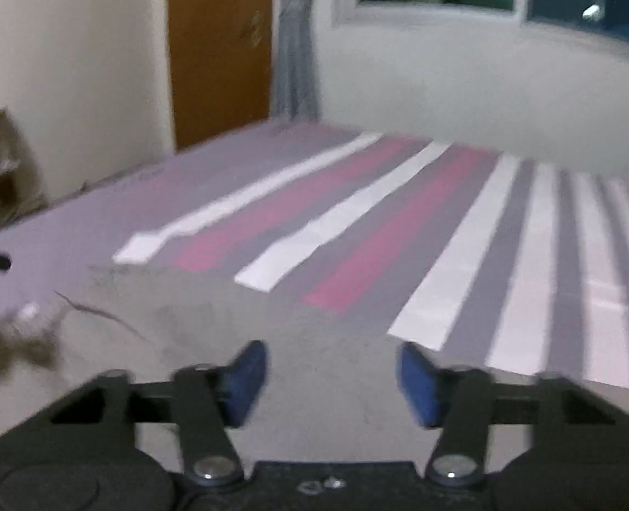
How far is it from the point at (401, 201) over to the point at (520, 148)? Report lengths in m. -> 1.093
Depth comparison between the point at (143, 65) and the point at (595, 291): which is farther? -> point at (143, 65)
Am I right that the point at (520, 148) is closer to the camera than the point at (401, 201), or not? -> No
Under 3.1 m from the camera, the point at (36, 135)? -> Yes
